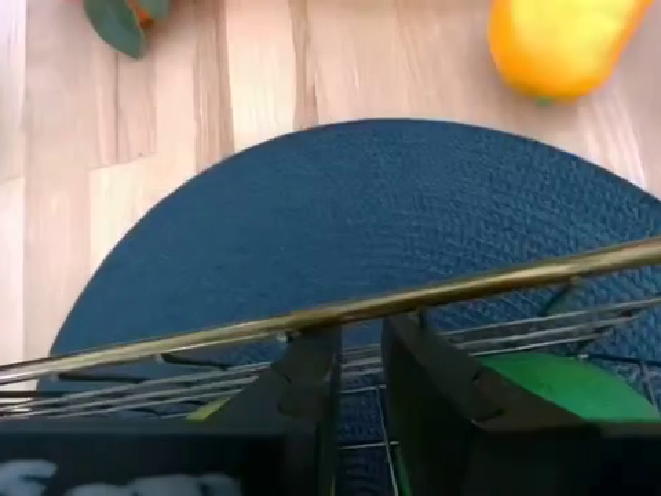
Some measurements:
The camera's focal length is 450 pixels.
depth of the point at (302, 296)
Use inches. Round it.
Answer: It's 8 inches away.
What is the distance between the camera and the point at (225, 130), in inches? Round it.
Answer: I'd say 9 inches.
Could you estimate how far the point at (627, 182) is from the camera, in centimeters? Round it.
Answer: Roughly 19 centimeters from the viewpoint.
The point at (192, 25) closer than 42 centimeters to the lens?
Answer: yes
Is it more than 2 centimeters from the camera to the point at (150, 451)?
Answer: yes
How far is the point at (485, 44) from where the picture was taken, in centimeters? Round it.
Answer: Around 22 centimeters.
